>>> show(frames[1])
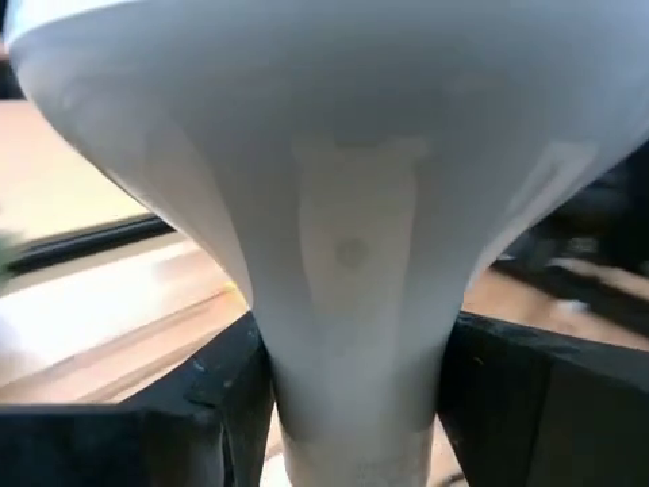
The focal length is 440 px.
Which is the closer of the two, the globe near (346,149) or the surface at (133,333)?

Between the globe near (346,149) and the surface at (133,333), the one more in the foreground is the globe near (346,149).

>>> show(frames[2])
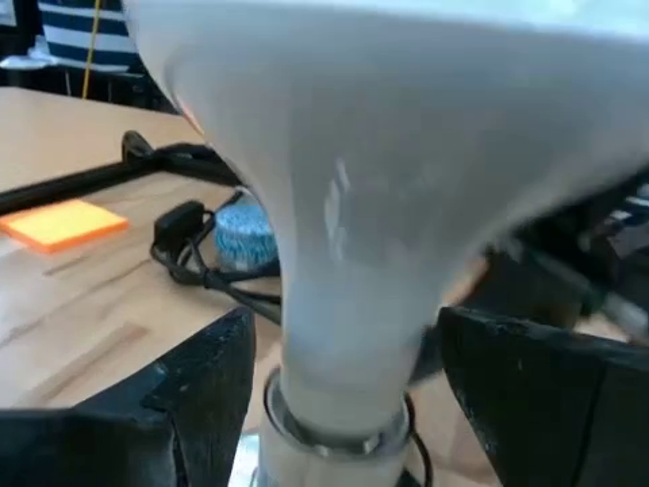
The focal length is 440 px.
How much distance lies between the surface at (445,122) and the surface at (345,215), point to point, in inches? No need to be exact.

The straight-line distance between the surface at (445,122) and the surface at (345,215) is 1 inch.

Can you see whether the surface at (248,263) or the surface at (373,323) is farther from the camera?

Comparing the surface at (373,323) and the surface at (248,263), the more distant object is the surface at (248,263).

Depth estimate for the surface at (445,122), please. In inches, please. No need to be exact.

Along the camera's viewing axis, the surface at (445,122) is 3 inches out.

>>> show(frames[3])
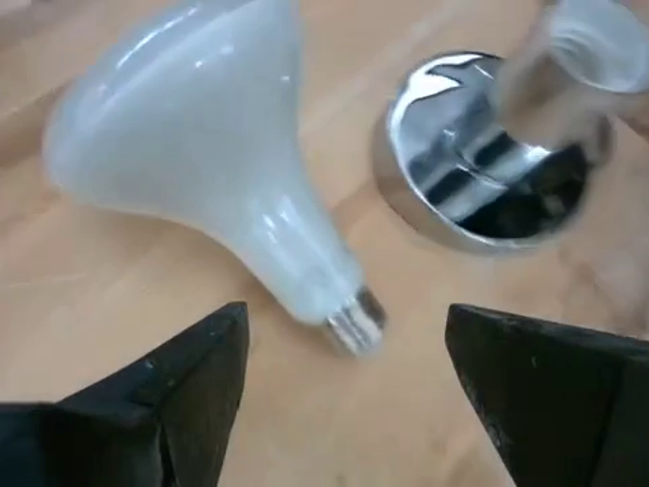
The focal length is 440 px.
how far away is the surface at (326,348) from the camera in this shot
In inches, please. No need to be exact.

From the lens, the surface at (326,348) is about 7 inches away.

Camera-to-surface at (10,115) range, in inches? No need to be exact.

From the viewpoint of this photo, the surface at (10,115) is 7 inches away.

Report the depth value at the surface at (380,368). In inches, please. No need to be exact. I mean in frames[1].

In camera coordinates, the surface at (380,368) has a depth of 3 inches.

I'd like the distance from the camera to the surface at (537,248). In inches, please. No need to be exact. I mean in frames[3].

The range from the camera to the surface at (537,248) is 8 inches.

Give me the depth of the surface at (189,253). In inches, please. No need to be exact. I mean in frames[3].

The scene depth at the surface at (189,253) is 7 inches.

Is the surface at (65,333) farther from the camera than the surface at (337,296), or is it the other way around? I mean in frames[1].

Of the pair the surface at (65,333) and the surface at (337,296), the one farther out is the surface at (65,333).

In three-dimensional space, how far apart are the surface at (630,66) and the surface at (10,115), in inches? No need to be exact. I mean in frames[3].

Straight-line distance, the surface at (630,66) to the surface at (10,115): 9 inches.

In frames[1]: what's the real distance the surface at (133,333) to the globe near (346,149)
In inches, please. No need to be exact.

The 3D distance between the surface at (133,333) and the globe near (346,149) comes to 15 inches.

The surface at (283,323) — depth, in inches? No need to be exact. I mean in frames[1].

The estimated depth of the surface at (283,323) from the camera is 3 inches.

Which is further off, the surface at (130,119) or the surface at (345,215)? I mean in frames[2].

Of the surface at (130,119) and the surface at (345,215), the one with the larger depth is the surface at (130,119).

